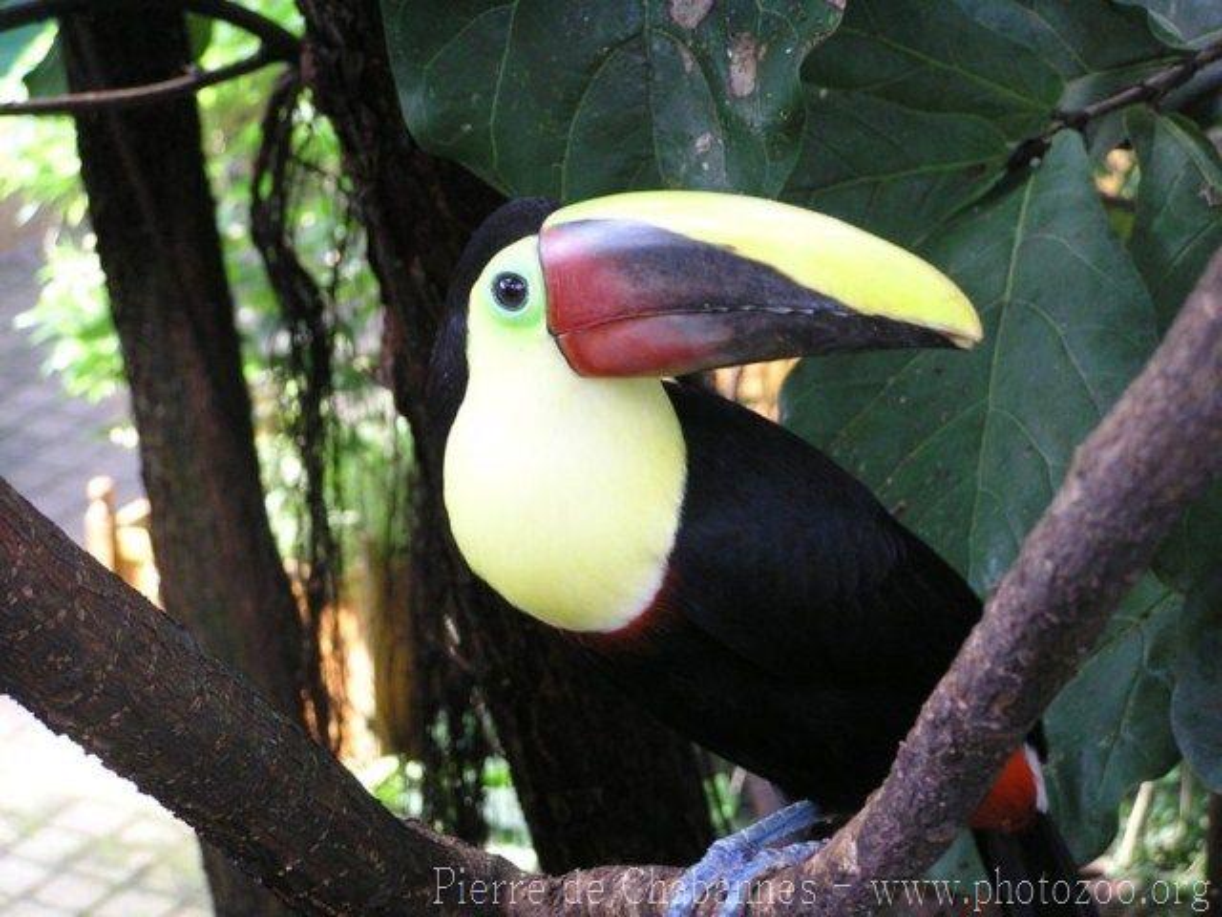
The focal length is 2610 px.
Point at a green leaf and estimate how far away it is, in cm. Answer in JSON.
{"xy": [993, 390], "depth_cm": 97.3}
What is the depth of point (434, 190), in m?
1.083
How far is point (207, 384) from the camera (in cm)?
120.6
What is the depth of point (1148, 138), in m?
0.983
